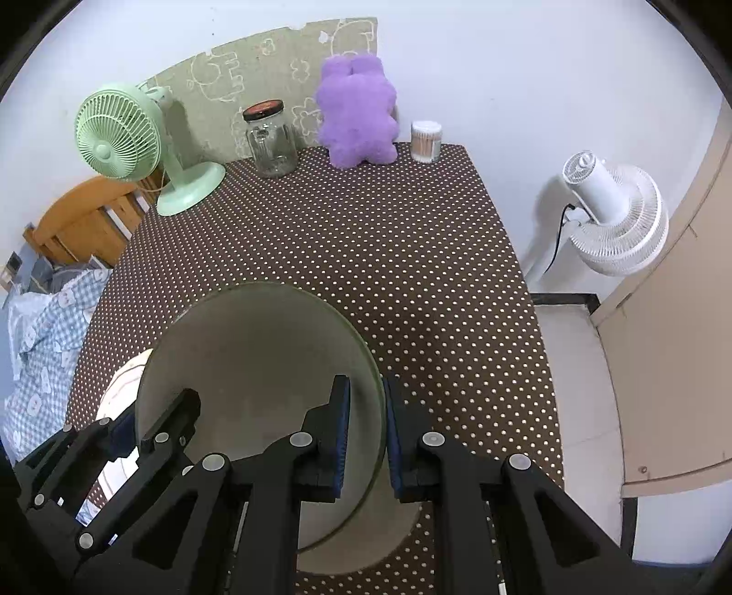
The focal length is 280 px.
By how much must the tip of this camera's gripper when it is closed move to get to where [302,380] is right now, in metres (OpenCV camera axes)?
(-0.034, -0.001, 0.016)

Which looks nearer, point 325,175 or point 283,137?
point 283,137

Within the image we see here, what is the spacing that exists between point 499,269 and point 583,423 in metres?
1.024

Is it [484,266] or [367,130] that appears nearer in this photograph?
[484,266]

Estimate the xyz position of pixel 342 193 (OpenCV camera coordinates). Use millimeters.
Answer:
(-34, -189, 417)

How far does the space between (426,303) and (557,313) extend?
44.21 inches

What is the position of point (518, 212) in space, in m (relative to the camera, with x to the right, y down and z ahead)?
(0.429, -0.282, 0.667)

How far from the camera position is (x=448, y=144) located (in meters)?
0.500

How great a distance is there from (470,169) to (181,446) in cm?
55.1

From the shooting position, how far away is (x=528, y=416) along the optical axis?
23.6 cm

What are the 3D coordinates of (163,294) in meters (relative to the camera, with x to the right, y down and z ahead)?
(-0.300, -0.029, 0.344)

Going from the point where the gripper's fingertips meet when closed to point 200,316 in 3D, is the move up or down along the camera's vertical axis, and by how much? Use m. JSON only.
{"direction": "up", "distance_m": 0.035}

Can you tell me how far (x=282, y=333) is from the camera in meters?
0.144

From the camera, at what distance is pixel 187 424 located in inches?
4.38

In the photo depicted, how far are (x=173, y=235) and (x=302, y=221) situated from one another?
0.840 feet

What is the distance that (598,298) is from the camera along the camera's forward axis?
39.27 inches

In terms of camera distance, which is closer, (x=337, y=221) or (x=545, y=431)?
(x=545, y=431)

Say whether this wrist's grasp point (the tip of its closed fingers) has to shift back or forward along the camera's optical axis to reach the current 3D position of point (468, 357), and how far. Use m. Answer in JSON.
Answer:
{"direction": "forward", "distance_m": 0.144}

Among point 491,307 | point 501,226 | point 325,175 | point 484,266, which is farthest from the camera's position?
point 325,175

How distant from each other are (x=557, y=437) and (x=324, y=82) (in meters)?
0.609

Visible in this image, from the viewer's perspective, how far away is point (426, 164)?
18.02 inches

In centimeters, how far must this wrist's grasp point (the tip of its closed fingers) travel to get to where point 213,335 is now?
8.9

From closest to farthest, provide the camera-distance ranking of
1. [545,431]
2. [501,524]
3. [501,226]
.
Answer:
[501,524], [545,431], [501,226]

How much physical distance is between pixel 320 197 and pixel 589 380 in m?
1.257

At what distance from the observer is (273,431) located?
0.486ft

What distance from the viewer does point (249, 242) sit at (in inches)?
14.85

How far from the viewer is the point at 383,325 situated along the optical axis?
29.8 cm
